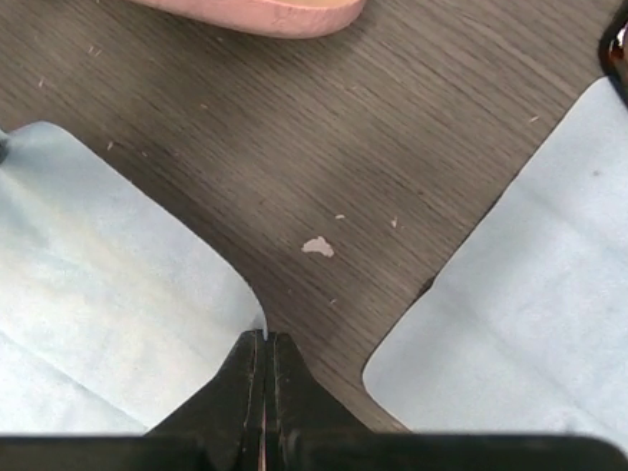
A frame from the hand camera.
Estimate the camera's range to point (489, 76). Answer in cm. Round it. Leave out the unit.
19

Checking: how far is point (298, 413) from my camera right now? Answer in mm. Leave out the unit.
88

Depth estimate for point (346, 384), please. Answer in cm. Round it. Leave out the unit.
20

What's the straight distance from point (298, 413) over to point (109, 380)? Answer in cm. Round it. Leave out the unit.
13

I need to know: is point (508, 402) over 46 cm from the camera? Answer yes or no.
No

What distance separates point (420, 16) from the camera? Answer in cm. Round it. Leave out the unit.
19

